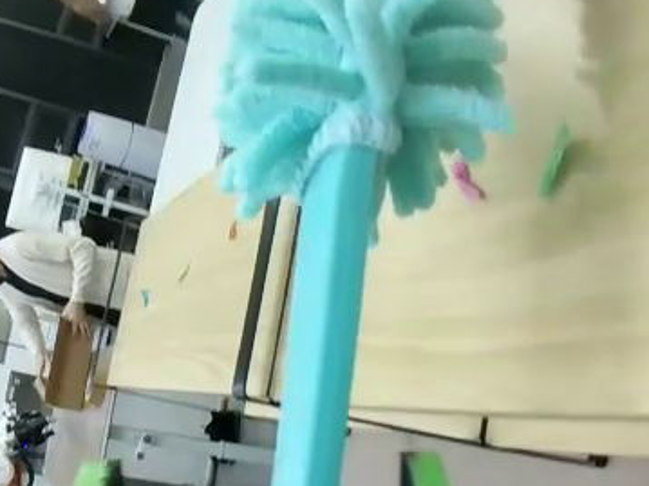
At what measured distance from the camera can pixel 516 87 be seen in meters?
0.257

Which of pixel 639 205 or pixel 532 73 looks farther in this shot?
pixel 532 73

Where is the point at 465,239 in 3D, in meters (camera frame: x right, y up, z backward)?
(0.057, 0.002, -0.261)

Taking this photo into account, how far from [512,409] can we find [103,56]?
556.8 centimetres

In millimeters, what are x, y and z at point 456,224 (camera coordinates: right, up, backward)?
(54, 8, -268)

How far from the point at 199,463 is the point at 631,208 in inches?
127.56

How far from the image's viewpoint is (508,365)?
221mm

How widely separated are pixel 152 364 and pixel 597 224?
45.9 centimetres

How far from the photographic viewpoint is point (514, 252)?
0.236 meters

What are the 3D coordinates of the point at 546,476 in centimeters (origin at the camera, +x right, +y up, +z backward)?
(21.6, -21.5, -57.4)

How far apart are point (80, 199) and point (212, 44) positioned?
2.964m

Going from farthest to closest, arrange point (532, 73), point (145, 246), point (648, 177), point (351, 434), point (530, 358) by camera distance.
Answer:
1. point (351, 434)
2. point (145, 246)
3. point (532, 73)
4. point (530, 358)
5. point (648, 177)

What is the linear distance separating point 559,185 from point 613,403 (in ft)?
0.265

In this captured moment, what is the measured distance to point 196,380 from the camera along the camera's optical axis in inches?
18.48

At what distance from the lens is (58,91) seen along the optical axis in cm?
505.9

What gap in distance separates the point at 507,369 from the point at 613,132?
90mm

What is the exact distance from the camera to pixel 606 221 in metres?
0.202

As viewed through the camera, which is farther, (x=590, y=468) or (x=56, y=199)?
(x=56, y=199)

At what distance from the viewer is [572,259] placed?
0.691 feet

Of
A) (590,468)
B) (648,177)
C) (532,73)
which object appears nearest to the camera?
(648,177)

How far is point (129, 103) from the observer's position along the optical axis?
17.484 ft

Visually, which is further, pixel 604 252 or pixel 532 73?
pixel 532 73

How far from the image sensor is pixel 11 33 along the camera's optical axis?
4.807 meters
